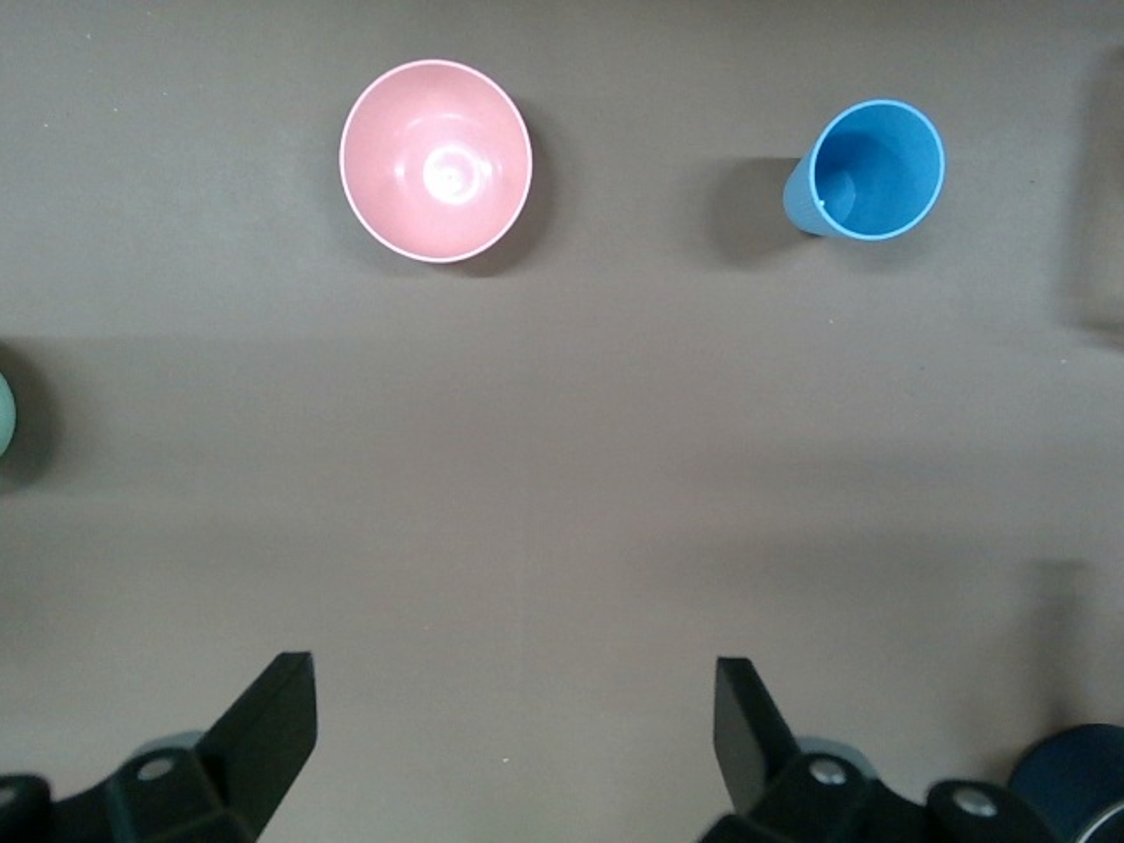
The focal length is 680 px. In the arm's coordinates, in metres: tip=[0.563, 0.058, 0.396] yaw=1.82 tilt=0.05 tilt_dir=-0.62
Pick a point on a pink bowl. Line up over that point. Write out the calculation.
Pink bowl: pixel (434, 148)
Spot straight below the gripper: (567, 425)
Offset right in the picture ≈ -0.098 m
Offset up in the picture ≈ 0.214 m
Picture right, in the arm's axes = (cos(yaw), sin(yaw)) = (cos(1.82), sin(1.82)) = (-0.247, 0.969)
Picture up, in the arm's axes = (-sin(yaw), cos(yaw)) = (-0.969, -0.247)
Move = offset right · picture right + offset up · picture up = -0.098 · (-0.247, 0.969) + 0.214 · (-0.969, -0.247) = (-0.183, -0.148) m
Goal = tip + move = (0.563, 0.058) + (-0.183, -0.148) = (0.380, -0.090) m
Length of the move = √((-0.183)² + (-0.148)²) = 0.235 m
Lined up to begin with (within 0.02 m)? 0.235 ≥ 0.02, so no
